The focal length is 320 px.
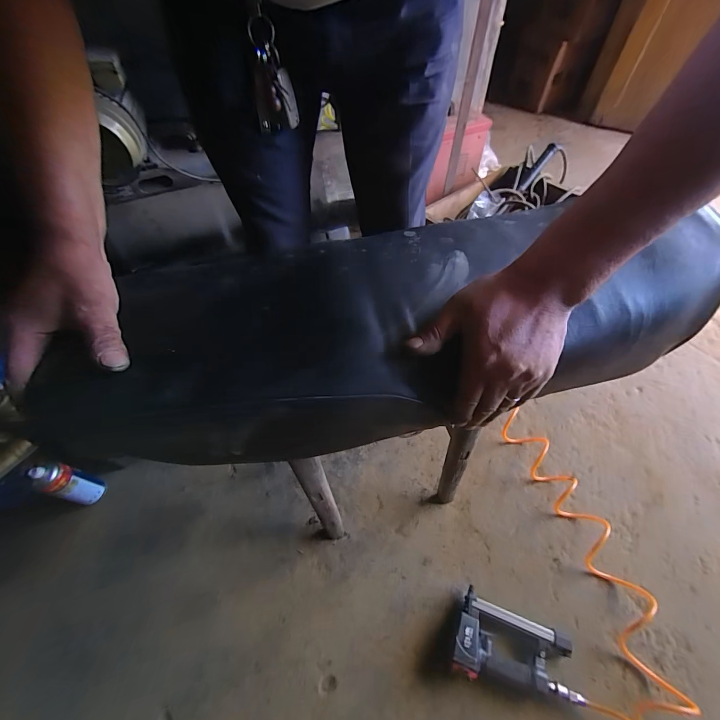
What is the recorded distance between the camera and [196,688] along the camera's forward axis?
2.114 ft

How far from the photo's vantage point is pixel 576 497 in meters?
0.774

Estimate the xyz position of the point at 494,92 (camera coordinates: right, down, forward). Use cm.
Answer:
(79.4, -158.1, 191.7)

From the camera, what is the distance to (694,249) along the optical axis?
0.325 metres

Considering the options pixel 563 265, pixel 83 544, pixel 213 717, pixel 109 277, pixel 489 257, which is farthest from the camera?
pixel 83 544

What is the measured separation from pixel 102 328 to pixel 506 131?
91.66 inches

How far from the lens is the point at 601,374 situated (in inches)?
14.11

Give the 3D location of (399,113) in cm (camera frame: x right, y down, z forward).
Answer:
(5.8, -36.4, 48.0)

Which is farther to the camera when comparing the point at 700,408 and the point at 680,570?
the point at 700,408

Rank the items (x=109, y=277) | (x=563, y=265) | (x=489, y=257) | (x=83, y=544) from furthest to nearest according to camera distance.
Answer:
(x=83, y=544)
(x=489, y=257)
(x=109, y=277)
(x=563, y=265)

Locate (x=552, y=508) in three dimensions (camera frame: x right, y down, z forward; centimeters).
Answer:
(45.3, 34.9, 76.5)

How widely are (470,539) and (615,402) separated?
1.867 feet

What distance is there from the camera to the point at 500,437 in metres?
0.871

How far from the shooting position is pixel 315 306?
321 millimetres

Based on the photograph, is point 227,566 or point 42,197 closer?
point 42,197

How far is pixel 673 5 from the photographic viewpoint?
4.680 feet

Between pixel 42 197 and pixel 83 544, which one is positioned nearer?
pixel 42 197

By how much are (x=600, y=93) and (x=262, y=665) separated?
272.9 cm

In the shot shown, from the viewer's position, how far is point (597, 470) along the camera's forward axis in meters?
0.809

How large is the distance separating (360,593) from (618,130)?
2.398 meters

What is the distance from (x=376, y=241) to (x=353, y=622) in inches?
29.61

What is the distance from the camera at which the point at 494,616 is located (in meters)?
0.650

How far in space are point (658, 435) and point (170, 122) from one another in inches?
64.42
